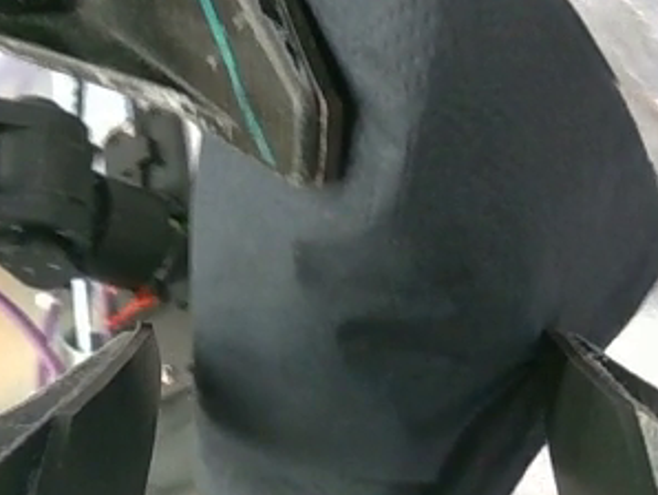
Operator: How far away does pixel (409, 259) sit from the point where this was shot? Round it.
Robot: 0.11 meters
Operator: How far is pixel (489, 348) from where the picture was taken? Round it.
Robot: 0.12 meters
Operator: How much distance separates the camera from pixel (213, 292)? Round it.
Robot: 0.14 meters
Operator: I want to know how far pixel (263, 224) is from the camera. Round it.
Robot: 0.12 meters
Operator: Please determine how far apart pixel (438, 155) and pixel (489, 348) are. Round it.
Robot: 0.04 meters
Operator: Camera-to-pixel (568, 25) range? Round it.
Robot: 0.10 meters
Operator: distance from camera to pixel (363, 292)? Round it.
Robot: 0.11 meters
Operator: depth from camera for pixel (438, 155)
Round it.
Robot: 0.10 meters
